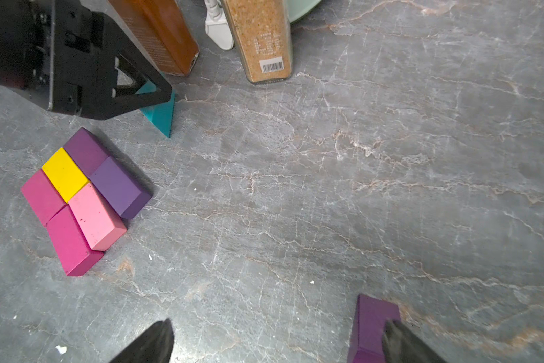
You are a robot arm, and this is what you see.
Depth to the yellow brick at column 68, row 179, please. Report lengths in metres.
Around 0.236 m.
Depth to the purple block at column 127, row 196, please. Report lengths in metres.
Around 0.218 m.
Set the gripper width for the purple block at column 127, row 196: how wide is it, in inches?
Looks like 1.2 in.
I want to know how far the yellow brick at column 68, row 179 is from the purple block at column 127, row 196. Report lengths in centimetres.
Just about 7.7 cm.
